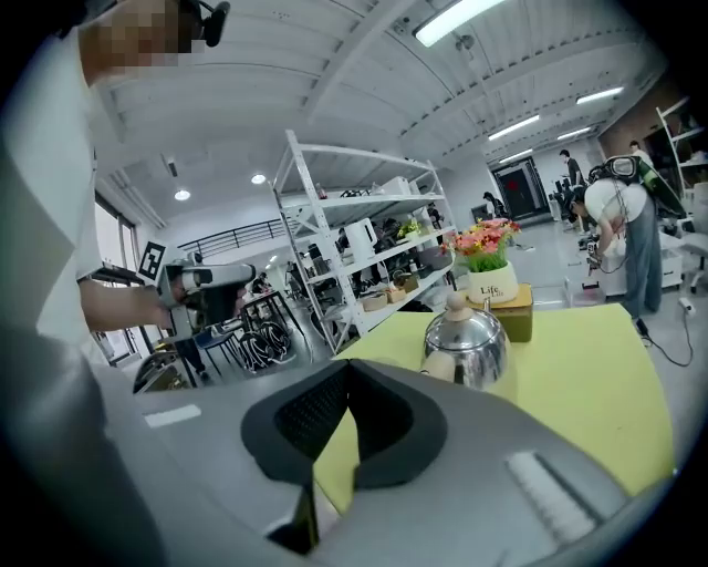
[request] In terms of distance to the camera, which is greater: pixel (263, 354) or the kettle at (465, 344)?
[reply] pixel (263, 354)
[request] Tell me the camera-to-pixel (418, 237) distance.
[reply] 1.48 meters
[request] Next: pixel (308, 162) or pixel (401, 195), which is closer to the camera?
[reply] pixel (308, 162)
